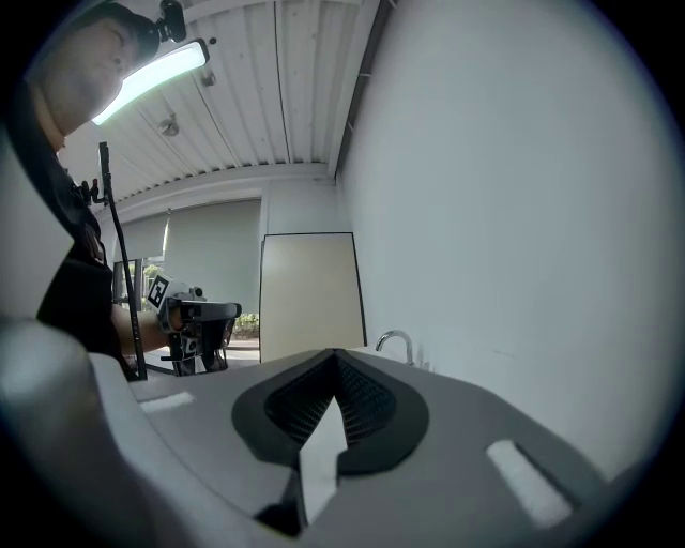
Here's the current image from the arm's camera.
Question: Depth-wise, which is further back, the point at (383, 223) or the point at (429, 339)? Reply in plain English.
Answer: That's the point at (383, 223).

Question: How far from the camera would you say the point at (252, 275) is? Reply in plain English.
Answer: It's roughly 198 cm from the lens.

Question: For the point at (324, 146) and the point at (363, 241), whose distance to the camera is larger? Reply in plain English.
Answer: My answer is the point at (324, 146).

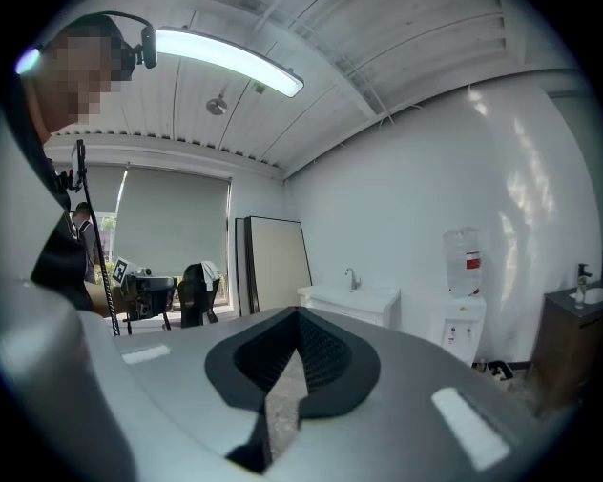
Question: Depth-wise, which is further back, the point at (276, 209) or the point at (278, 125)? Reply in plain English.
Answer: That's the point at (276, 209).

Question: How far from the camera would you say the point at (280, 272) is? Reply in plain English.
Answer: It's roughly 196 cm from the lens.

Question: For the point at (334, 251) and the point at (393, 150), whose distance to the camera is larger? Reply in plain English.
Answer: My answer is the point at (334, 251).

